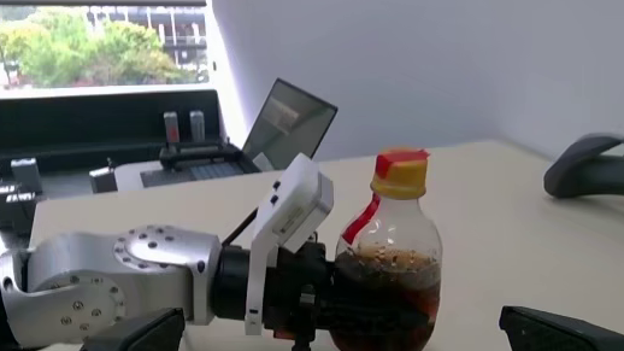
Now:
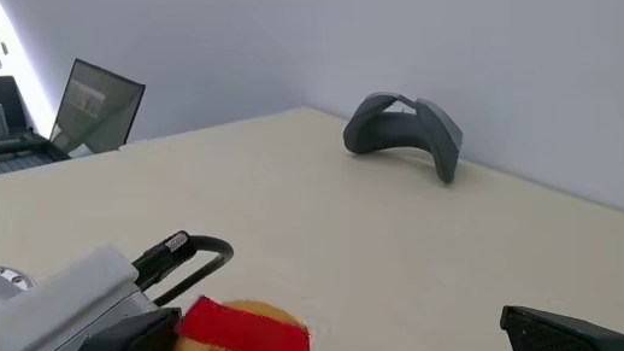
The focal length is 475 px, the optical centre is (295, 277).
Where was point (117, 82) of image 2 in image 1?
[312, 103]
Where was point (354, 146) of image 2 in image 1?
[556, 189]
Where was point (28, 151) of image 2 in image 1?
[222, 158]
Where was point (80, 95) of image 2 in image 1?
[275, 112]
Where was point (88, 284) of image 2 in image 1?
moved
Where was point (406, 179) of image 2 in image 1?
[619, 233]
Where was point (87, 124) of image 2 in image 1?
[277, 139]
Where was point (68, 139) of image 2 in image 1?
[257, 151]
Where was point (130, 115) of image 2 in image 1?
[318, 133]
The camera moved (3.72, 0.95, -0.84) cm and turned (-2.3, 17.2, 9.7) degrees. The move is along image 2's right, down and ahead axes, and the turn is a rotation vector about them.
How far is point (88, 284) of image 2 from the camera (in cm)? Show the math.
In image 1: it moved, so can't triangulate
Depth by eye ~ 14.8 cm
